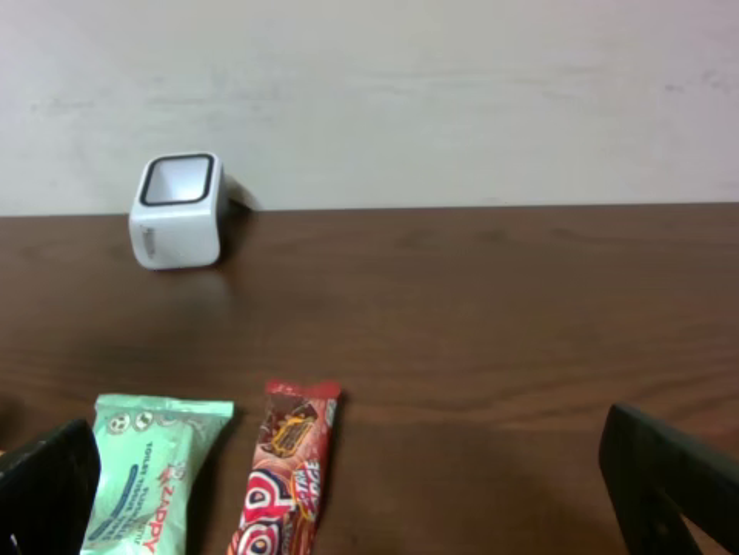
Query: Would the white scanner at <177, 208> need a longer hook than the mint packet at <148, 472> to pull it in to the camera?
Result: yes
Query: Suppose we store range-from-camera for the red snack bar at <287, 472> and the white scanner at <177, 208>. Which gets the minimum of the two ranges, the red snack bar at <287, 472> or the white scanner at <177, 208>?
Result: the red snack bar
Query: From the camera's view, can you rule out the mint packet at <148, 472> being to the left of the red snack bar at <287, 472>?
Result: no
Query: Which is horizontally closer to the image's left edge, the red snack bar at <287, 472> or the mint packet at <148, 472>?
Result: the mint packet
